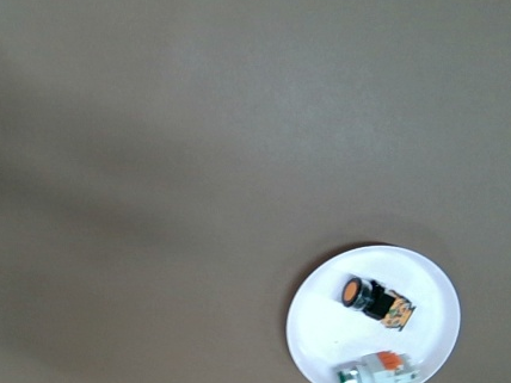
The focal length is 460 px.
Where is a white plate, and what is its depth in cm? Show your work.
Position in the image: (331, 337)
Opposite edges: (287, 323), (459, 323)
Size in the image = 459 − 287 = 172 px
Real size ≈ 18.6 cm
Depth = focal length × real size / size in the image = 460 × 18.6 / 172 = 49.7 cm
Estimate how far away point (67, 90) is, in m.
0.470
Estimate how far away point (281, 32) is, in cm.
44.5
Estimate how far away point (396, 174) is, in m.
0.475
